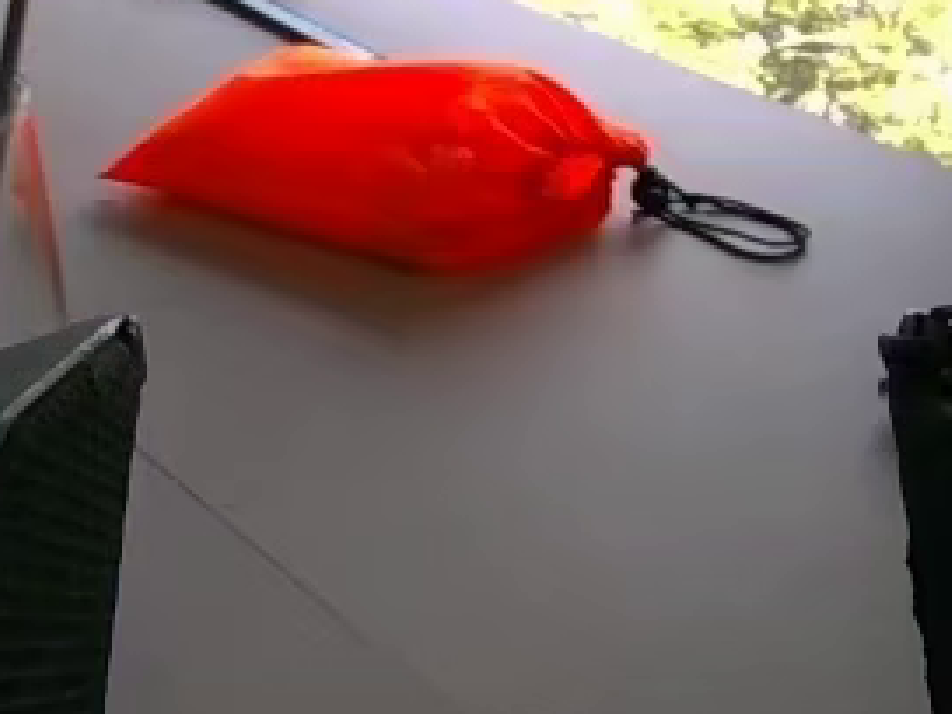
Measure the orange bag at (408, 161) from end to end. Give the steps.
True size ≈ 18.7 cm
Endpoints: (145, 136), (615, 181)
Apparent size = √((615 − 145)² + (181 − 136)²) = 472 px
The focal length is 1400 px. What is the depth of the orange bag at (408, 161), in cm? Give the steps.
Depth = focal length × true size / apparent size = 1400 × 18.7 / 472 = 55.5 cm
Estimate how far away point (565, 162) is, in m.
0.535
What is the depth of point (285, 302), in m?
0.509
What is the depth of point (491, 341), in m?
0.496
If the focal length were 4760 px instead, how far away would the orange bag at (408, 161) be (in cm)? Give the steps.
Depth = focal length × true size / apparent size = 4760 × 18.7 / 472 = 188.6 cm
